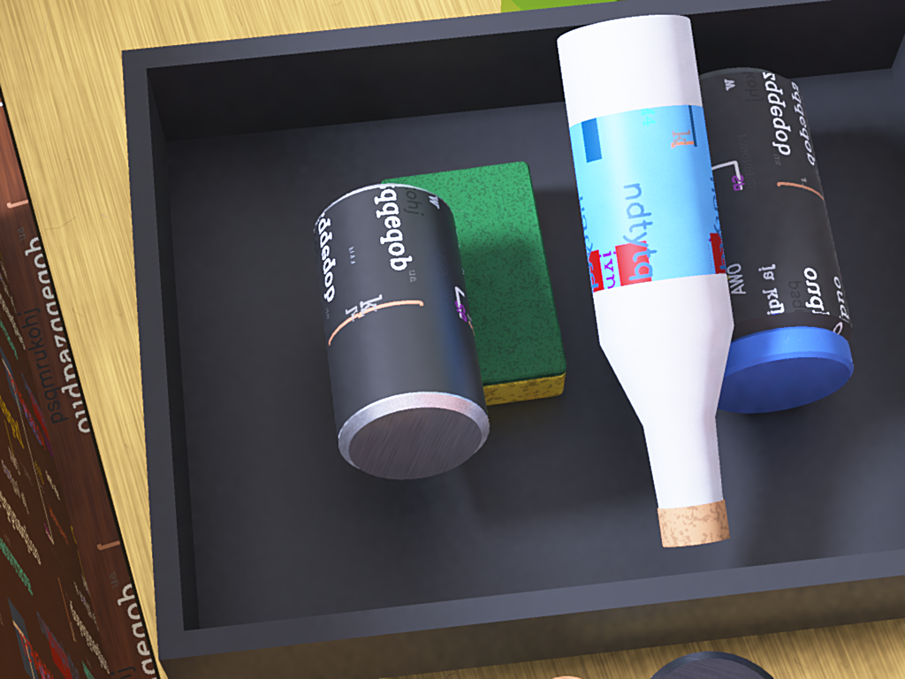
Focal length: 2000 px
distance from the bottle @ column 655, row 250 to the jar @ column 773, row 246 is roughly 3 inches
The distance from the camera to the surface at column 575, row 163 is 35 inches.
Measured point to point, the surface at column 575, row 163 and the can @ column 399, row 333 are 5 inches apart.
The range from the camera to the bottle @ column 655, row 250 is 34 inches.
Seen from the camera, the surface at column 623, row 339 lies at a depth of 34 inches.
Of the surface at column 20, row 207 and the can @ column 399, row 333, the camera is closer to the can @ column 399, row 333.
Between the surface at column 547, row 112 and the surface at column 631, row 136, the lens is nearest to the surface at column 631, row 136.
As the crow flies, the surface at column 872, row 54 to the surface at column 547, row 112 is 7 inches.
